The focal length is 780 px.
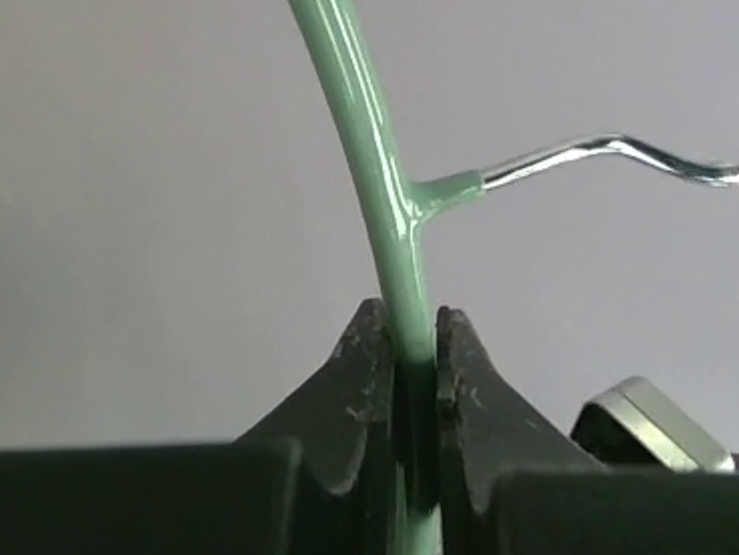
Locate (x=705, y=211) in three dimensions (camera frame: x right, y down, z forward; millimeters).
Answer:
(248, -49, 555)

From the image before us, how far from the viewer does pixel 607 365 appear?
60.2cm

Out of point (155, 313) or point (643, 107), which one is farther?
point (155, 313)

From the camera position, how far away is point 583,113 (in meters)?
0.548

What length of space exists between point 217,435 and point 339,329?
0.139m

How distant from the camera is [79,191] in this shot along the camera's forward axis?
0.611m

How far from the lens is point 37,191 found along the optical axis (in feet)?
2.017

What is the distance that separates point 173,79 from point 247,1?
0.262ft

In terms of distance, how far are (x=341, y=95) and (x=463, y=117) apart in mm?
484

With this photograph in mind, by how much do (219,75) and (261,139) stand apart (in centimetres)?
5.5

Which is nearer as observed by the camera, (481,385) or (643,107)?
(481,385)

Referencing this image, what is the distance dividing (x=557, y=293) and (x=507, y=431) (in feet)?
1.702

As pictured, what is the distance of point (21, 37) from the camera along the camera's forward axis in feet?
1.910

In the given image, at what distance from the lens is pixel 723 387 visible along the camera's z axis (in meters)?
0.594

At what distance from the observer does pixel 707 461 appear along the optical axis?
228 mm

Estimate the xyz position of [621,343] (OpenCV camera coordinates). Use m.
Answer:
(0.196, 0.051, 0.595)

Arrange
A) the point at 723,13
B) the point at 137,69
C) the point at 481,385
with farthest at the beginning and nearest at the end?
the point at 137,69 → the point at 723,13 → the point at 481,385

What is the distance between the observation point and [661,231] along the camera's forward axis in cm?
56.5

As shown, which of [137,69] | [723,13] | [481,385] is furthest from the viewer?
[137,69]

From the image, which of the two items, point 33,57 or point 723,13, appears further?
point 33,57

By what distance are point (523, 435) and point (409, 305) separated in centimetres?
2.7

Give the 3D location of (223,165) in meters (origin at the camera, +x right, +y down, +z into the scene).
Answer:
(-0.109, -0.085, 0.593)

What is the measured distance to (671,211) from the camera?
55.9 centimetres
